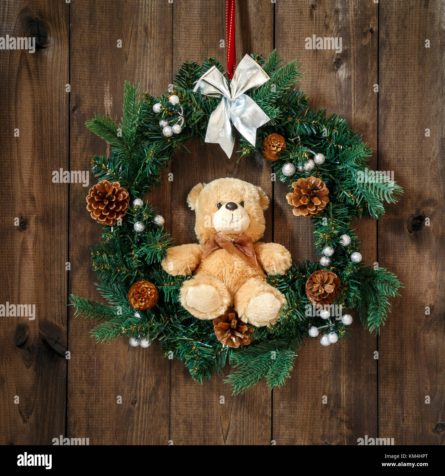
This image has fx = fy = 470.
At what distance from the camera does the silver bow near (x=233, y=103) appear in m? Digits only. -> 0.60
From where this photo was taken, how far away is the brown pine cone near (x=107, y=202) in m? Digits only. -> 0.57
Kindly provide the distance between the silver bow near (x=233, y=103) and the teddy bear near (x=229, y=254). In m, please. Digits only. -> 0.19
What depth does the camera see the teddy bear near (x=229, y=254) at in m? Digits only. -> 0.60
please estimate depth for the brown ribbon bow near (x=232, y=247)
In m, please. Digits only. -> 0.59
Tell me the distance between the evergreen wreath near (x=151, y=241) and the brown pine cone near (x=107, y=202). In m, please. Digits only. -> 0.07
Tell me if the point at (x=242, y=94) is nearer to the camera than 1 m. -> Yes.
Any idea how far the point at (x=301, y=14) is from the brown ribbon bow near (x=232, y=247) in m? Digits only. -> 0.34
